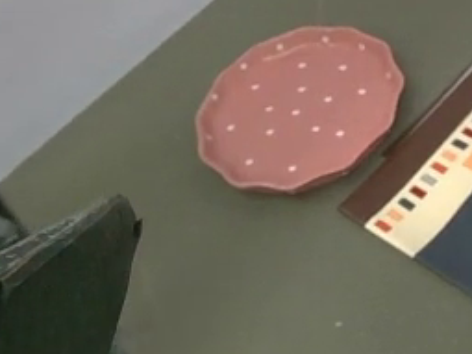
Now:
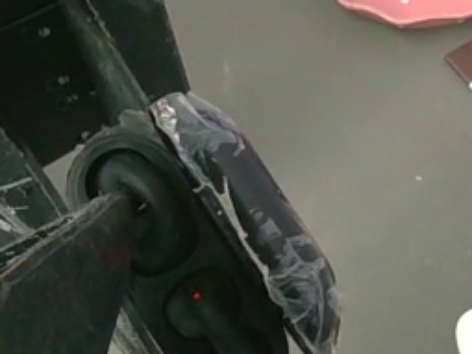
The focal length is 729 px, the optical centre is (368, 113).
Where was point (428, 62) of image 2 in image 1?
[324, 217]
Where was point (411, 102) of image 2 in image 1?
[317, 257]
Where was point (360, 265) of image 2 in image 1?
out of view
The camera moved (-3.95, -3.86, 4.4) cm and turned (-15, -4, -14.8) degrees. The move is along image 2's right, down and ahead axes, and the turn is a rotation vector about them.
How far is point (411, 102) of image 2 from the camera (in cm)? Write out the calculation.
Same point in image 1: (317, 257)
Lens distortion: small
Corrected for the turn = (317, 257) rotated by (15, 4, 14.8) degrees = (358, 55)
Disparity in x = 358 - 411 = -53 px
Pixels from centre = 358 - 368 = -10 px
Depth = (focal length × move right - pixels from centre × move ahead) / disparity = (729 × (-3.95) - (-10) × 4.4) / (-53) = (-2879.55 - (-44)) / (-53) = -2835.55 / (-53) = 53.5 cm
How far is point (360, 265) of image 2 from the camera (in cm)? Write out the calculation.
Same point in image 1: out of view, so can't triangulate
Depth ≈ 48.2 cm
